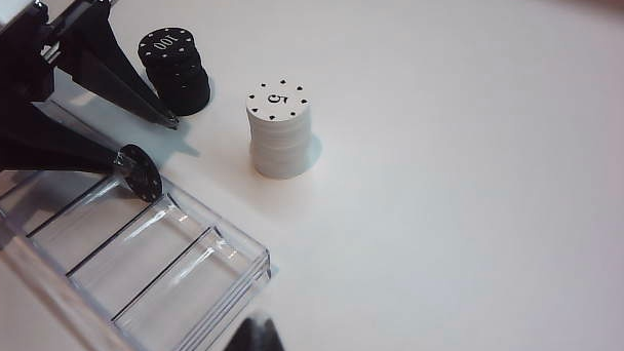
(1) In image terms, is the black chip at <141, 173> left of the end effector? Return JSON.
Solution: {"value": true}
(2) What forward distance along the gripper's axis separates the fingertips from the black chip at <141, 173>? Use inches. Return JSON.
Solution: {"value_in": 6.5}
